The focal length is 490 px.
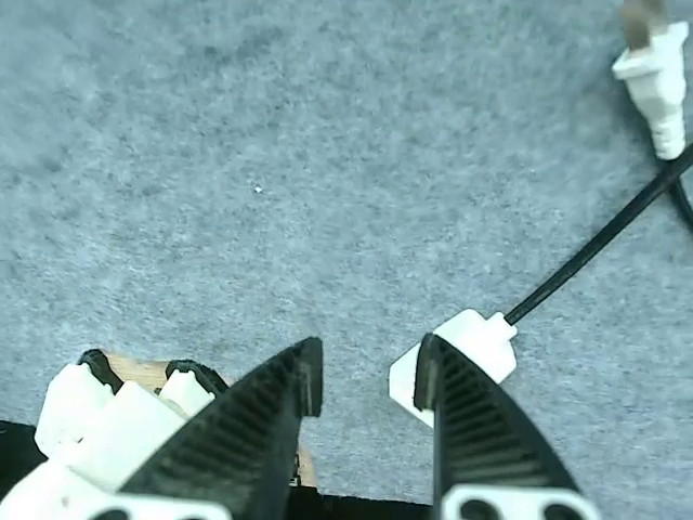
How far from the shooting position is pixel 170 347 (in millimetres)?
230

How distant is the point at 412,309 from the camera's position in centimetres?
20.9

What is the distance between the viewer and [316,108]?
0.570 feet

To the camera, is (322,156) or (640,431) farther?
(640,431)

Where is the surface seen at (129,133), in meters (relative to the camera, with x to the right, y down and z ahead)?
(-0.086, -0.048, 0.184)

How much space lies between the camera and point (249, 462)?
86 mm

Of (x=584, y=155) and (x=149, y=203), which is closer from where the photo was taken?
(x=584, y=155)

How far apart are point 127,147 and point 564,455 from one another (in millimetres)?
240

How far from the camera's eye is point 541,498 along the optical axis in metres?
0.077

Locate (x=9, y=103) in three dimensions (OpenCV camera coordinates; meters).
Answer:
(-0.131, -0.059, 0.182)

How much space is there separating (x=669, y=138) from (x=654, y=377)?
0.109 metres

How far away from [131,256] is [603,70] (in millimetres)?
193

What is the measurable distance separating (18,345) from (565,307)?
25.5 centimetres

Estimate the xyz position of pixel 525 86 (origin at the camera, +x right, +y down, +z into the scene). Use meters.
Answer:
(0.056, -0.059, 0.165)

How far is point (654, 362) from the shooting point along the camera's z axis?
0.688ft

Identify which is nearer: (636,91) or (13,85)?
(636,91)

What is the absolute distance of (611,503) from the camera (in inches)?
9.96

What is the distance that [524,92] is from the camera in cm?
16.5

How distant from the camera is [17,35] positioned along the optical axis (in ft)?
0.561

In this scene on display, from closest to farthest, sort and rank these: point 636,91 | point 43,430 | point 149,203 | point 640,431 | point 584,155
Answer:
point 636,91, point 584,155, point 149,203, point 640,431, point 43,430

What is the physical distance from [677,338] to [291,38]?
19.2cm

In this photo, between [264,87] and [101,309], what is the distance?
0.427 ft

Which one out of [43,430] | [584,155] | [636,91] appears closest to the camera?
[636,91]
